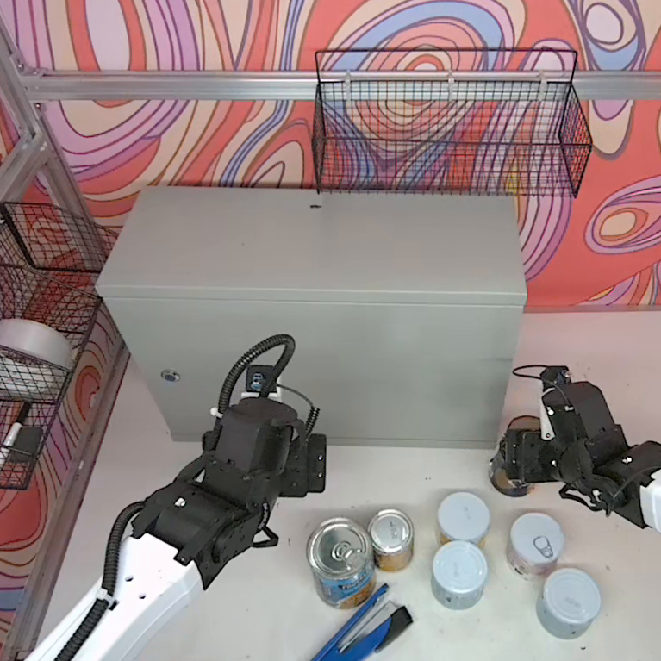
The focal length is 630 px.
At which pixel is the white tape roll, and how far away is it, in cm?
(14, 355), 70.4 cm
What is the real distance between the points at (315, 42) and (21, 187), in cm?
46.0
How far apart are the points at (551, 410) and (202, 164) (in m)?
0.713
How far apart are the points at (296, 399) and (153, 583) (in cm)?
23.7
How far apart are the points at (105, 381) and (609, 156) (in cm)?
98.3
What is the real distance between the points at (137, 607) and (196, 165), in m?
0.786
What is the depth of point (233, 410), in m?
0.566
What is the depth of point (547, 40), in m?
0.915
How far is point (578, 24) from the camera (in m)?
0.899
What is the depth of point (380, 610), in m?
0.847
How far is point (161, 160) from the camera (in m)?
1.032
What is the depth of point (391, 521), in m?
0.875
